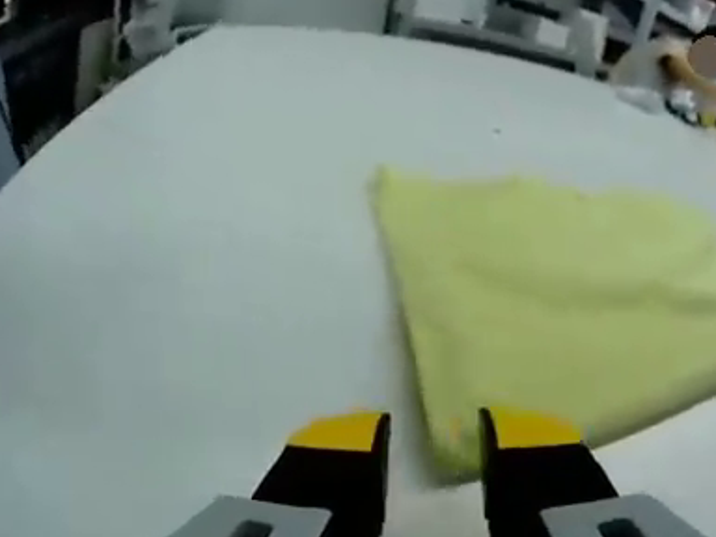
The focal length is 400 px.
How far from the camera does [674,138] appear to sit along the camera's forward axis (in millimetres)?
579

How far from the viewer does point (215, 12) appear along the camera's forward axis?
59.81 inches

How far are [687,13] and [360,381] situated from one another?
10.372 ft

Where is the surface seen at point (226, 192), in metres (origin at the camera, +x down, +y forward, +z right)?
(-0.049, 0.261, -0.092)

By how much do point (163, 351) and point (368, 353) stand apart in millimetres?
95

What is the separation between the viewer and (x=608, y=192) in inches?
12.58

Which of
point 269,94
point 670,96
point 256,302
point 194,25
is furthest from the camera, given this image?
point 194,25

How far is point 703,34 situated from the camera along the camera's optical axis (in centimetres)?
89.3

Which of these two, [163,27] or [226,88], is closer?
[226,88]

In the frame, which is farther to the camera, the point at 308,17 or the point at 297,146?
the point at 308,17

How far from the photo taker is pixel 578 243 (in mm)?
241

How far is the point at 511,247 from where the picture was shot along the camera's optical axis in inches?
9.12

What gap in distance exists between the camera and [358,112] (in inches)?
15.64

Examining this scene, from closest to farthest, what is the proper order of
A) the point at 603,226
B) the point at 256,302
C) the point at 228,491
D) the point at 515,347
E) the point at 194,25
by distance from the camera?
the point at 228,491 → the point at 515,347 → the point at 256,302 → the point at 603,226 → the point at 194,25

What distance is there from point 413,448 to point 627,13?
3.358 metres

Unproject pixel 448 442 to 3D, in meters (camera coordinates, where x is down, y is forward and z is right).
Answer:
(0.066, 0.136, 0.031)

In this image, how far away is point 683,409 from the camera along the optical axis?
0.472 ft

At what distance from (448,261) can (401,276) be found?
3.0 cm

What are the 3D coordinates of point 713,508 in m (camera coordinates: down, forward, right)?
(0.121, 0.102, 0.153)

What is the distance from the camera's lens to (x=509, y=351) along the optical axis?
166mm

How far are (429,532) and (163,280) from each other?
172 mm

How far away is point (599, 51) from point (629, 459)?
101.02 inches

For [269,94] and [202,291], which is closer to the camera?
[202,291]
